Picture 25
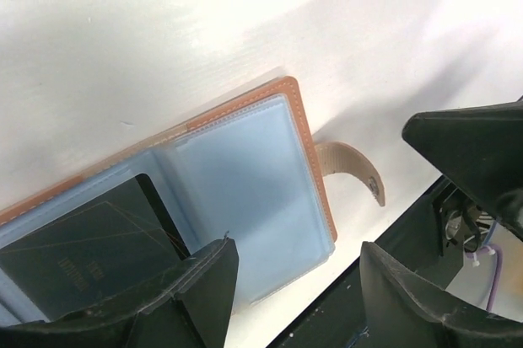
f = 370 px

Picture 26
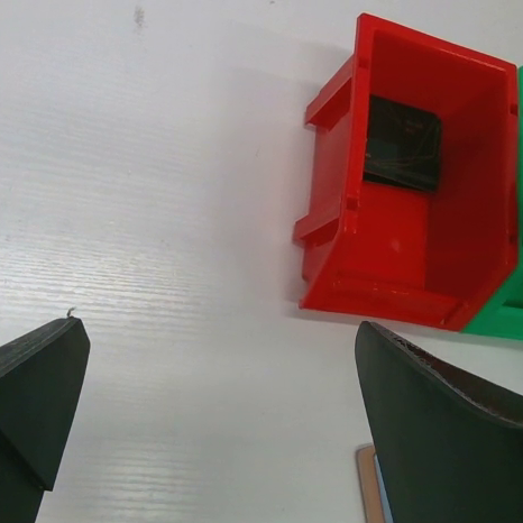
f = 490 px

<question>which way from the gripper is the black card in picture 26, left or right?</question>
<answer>right</answer>
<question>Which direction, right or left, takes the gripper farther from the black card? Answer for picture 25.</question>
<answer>right</answer>
